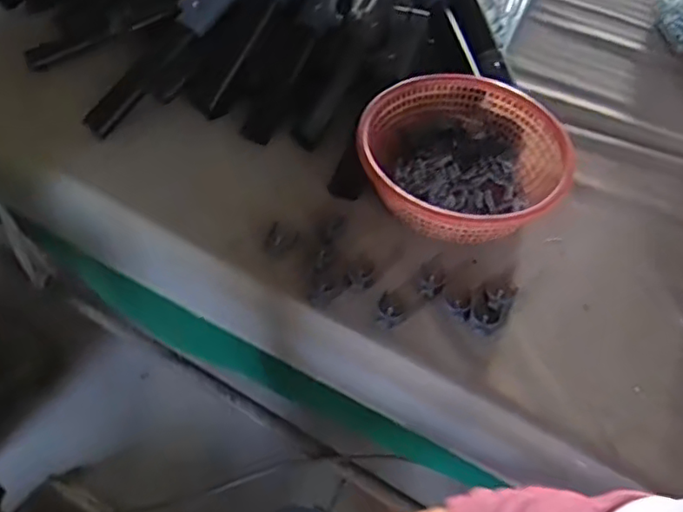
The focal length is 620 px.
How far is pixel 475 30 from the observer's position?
1.083 meters

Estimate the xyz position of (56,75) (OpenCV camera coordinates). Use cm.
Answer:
(-51.5, -32.7, 112.3)

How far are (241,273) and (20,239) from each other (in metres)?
0.687

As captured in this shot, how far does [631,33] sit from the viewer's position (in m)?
1.257

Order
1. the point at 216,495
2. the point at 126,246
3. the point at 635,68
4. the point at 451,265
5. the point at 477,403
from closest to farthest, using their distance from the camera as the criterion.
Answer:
the point at 477,403 → the point at 451,265 → the point at 126,246 → the point at 635,68 → the point at 216,495

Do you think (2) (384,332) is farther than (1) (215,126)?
No

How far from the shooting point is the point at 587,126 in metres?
1.088

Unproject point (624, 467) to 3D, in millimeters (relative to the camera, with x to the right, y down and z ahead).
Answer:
(316, 236, 694)

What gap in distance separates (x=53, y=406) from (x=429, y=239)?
1092mm

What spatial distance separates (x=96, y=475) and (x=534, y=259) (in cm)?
112.7

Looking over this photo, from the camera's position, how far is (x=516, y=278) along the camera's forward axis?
0.860m

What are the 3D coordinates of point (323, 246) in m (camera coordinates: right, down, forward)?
(-0.025, -0.013, 0.880)

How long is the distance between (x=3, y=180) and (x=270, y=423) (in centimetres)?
70.5

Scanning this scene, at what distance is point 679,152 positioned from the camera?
39.87 inches

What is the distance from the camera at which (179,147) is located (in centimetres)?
100.8

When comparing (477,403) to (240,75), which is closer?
(477,403)

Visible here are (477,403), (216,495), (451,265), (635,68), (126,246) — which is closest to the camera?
(477,403)

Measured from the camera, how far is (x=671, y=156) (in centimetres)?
99.9

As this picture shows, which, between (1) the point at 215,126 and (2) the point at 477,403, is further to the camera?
(1) the point at 215,126

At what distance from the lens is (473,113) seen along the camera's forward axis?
0.997m

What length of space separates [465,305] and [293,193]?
30.3 cm

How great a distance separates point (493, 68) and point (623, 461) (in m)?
0.638

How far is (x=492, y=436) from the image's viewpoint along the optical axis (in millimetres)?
793
